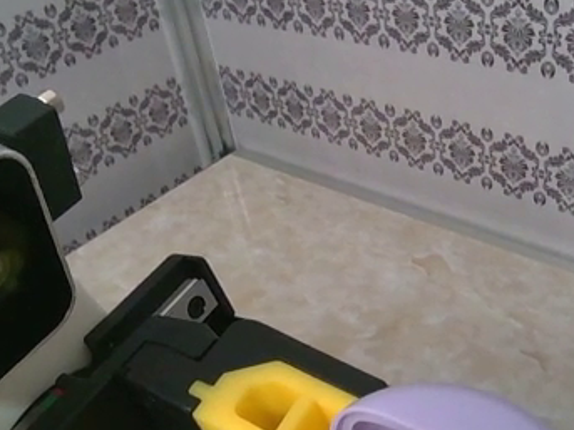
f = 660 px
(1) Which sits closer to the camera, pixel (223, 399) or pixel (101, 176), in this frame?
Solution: Pixel (223, 399)
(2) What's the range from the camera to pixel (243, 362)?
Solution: 13.6 cm
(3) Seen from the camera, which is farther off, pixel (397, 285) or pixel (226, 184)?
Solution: Pixel (226, 184)
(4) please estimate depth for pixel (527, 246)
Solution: 64.8 cm
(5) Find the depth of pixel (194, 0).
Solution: 85.4 cm
